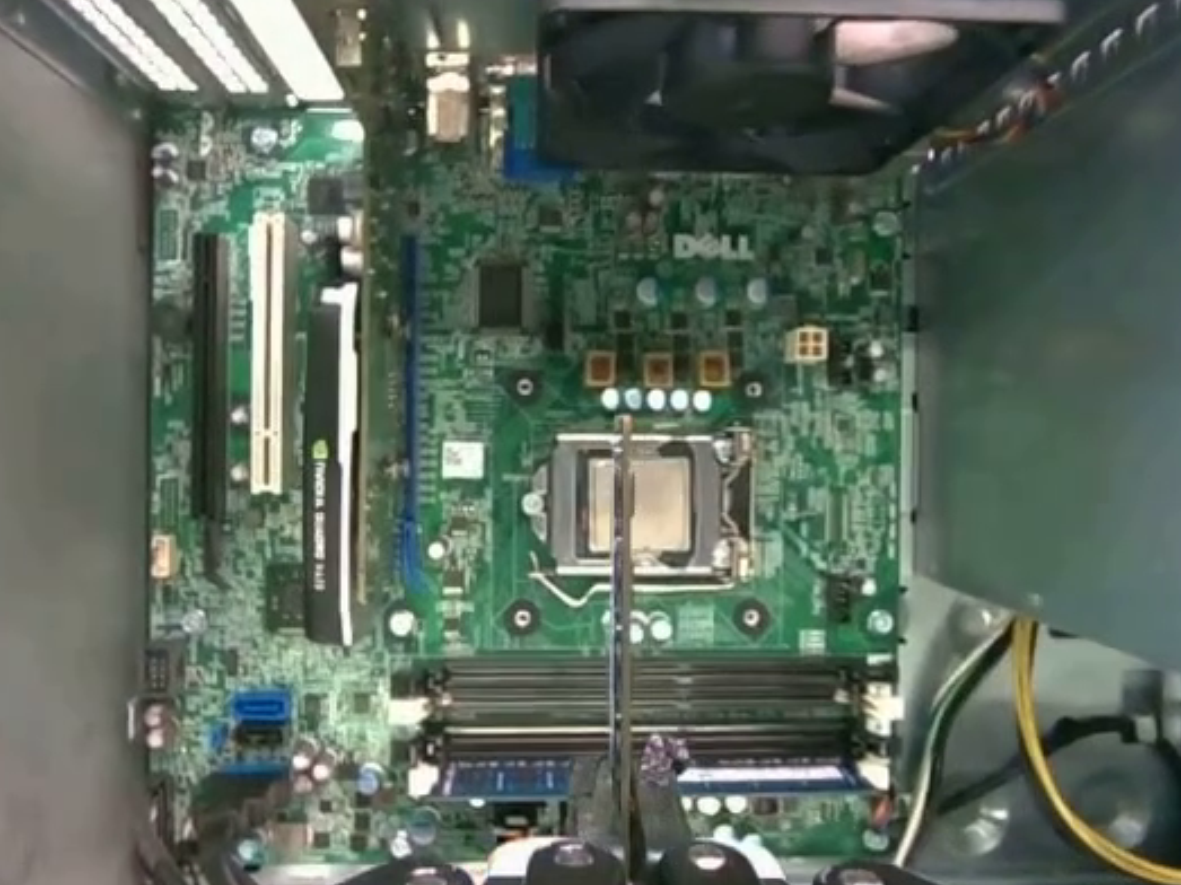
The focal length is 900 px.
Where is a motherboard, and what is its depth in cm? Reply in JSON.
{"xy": [416, 319], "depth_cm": 29.0}
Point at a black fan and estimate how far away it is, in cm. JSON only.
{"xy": [798, 59], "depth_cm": 18.1}
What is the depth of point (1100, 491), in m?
0.205
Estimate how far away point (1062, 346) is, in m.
0.221
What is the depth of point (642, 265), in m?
0.293
